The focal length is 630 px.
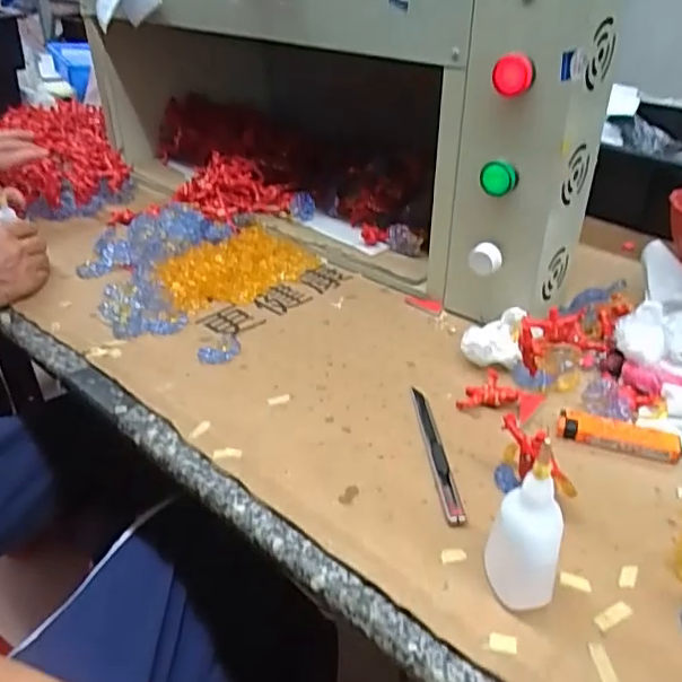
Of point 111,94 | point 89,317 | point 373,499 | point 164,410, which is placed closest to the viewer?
point 373,499

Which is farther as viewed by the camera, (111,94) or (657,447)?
(111,94)

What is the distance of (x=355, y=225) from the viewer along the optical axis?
0.745m

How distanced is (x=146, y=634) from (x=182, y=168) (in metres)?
0.687

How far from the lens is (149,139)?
102.8cm

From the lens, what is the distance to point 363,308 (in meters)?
0.634

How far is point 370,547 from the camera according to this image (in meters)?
0.374

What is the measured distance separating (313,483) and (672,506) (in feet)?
0.756

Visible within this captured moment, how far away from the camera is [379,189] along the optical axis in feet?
2.413

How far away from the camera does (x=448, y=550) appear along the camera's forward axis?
1.211ft

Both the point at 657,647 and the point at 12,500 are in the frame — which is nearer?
the point at 657,647

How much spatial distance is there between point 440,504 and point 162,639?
0.269 m

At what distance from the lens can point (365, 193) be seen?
2.335 ft

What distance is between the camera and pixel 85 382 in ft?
1.748

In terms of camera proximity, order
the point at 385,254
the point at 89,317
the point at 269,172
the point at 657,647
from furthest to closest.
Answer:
the point at 269,172, the point at 385,254, the point at 89,317, the point at 657,647

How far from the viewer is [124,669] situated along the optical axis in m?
0.498

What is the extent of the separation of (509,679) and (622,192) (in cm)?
62.3

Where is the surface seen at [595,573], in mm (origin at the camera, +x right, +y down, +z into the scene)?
(145, 132, 357)

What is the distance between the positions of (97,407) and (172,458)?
0.320 ft

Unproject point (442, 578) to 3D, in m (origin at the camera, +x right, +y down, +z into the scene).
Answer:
(0.057, 0.134, 0.354)

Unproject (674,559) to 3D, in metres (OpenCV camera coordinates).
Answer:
(0.196, 0.128, 0.368)

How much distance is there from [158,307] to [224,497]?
0.245 metres

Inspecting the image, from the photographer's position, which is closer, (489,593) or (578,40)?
(489,593)
